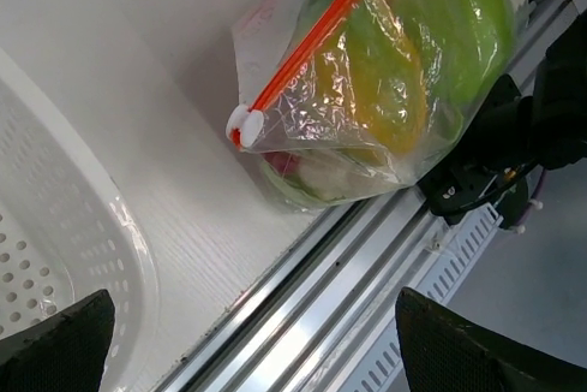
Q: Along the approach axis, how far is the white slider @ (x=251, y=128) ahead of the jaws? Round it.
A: 9 cm ahead.
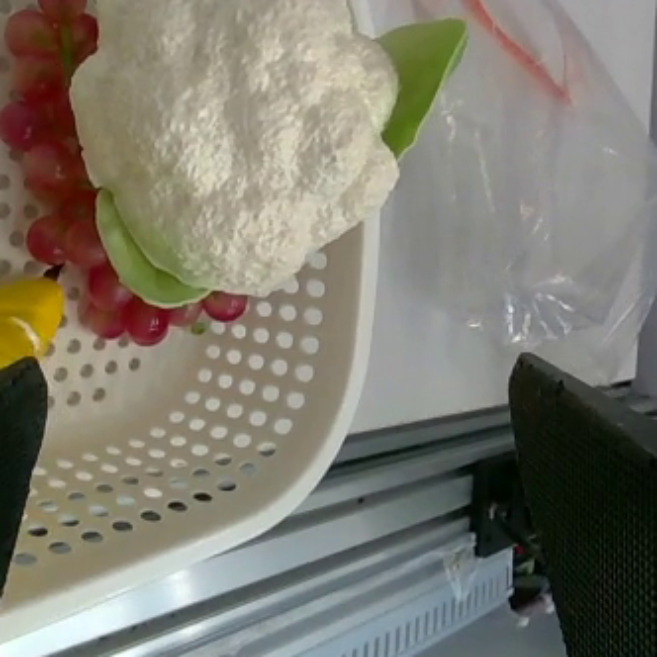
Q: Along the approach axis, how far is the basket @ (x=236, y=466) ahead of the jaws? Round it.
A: 5 cm ahead.
